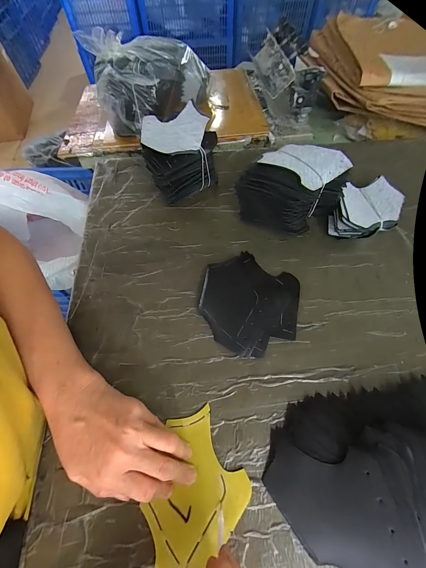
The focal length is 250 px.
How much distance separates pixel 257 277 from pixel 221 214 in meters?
0.146

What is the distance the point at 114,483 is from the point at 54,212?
0.751 metres

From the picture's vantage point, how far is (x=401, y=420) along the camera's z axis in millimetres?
261

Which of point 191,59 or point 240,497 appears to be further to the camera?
point 191,59

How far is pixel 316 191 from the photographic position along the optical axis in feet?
1.169

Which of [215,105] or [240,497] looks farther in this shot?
[215,105]

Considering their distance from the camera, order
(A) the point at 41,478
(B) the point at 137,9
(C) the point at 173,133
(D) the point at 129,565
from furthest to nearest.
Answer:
(B) the point at 137,9
(C) the point at 173,133
(A) the point at 41,478
(D) the point at 129,565

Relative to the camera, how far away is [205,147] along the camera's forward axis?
40.2 cm

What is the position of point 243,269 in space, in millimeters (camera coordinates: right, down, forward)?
(46, -22, 379)

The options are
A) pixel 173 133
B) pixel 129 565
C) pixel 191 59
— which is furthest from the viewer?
pixel 191 59

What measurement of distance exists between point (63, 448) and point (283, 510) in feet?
0.722

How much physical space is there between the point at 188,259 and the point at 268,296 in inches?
5.40

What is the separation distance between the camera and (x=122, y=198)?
465 mm

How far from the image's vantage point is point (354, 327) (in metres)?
0.353

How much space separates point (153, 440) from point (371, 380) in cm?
26.8

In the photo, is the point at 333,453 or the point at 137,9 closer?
the point at 333,453

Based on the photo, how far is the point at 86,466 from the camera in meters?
0.219

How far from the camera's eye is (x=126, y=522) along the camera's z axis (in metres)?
0.248

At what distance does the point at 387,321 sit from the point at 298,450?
0.711 ft

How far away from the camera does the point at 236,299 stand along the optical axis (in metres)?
0.352

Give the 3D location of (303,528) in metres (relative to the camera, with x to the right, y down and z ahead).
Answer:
(0.087, 0.235, 0.244)

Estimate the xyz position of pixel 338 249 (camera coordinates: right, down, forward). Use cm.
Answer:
(20.6, -5.6, 41.4)

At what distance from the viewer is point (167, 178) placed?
15.42 inches
